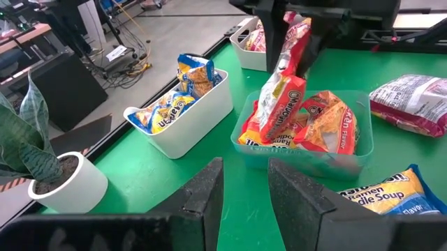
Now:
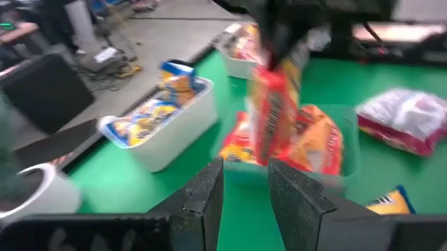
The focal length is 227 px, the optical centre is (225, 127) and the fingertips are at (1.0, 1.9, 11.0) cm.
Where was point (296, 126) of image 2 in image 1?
[311, 111]
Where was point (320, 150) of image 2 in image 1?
[334, 132]
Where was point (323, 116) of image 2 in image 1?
[337, 101]
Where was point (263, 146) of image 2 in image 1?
[279, 131]
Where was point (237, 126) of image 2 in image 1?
[254, 114]
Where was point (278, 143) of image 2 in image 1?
[293, 127]
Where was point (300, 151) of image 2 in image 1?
[316, 133]
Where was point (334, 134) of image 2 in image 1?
[348, 117]
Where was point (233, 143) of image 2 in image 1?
[251, 129]
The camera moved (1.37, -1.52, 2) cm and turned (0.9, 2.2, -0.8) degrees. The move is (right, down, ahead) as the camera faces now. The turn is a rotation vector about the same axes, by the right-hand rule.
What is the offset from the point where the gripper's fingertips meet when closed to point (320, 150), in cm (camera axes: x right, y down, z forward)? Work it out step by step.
Match in image 1: (334, 132)
Lens distortion: small
Corrected for the turn = (334, 132) rotated by (-0.9, -2.2, 0.8) degrees = (323, 137)
Shift in y = 137 − 150 = -13 px
Pixels from centre = 137 − 127 = 10 px
Depth = (focal length × move down − pixels from centre × move ahead) / shift = (227 × (-1.52) − 10 × 2) / (-13) = (-345.04 − 20) / (-13) = -365.04 / (-13) = 28.1 cm
Right of the camera = (x − centre x) × depth / focal length = (320 − 225) × 28.1 / 227 = 11.8 cm
Down from the camera = (y − centre y) × depth / focal length = (150 − 127) × 28.1 / 227 = 2.8 cm
Offset = (right, down, depth) − fingertips = (11.8, 2.8, 28.1) − (1.0, 1.9, 11.0) = (10.8, 0.9, 17.1) cm
If I closed now, would that point be between the fingertips? no
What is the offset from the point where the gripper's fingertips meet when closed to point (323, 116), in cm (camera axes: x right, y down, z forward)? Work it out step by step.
Match in image 1: (337, 101)
Lens distortion: small
Corrected for the turn = (337, 101) rotated by (-0.9, -2.2, 0.8) degrees = (327, 107)
Shift in y = 107 − 116 = -9 px, too small to triangulate
Estimated depth ≈ 29.1 cm
Right of the camera = (x − centre x) × depth / focal length = (323 − 225) × 29.1 / 227 = 12.6 cm
Down from the camera = (y − centre y) × depth / focal length = (116 − 127) × 29.1 / 227 = -1.4 cm
Offset = (right, down, depth) − fingertips = (12.6, -1.4, 29.1) − (1.0, 1.9, 11.0) = (11.6, -3.3, 18.1) cm
If I closed now, would that point be between the fingertips? no
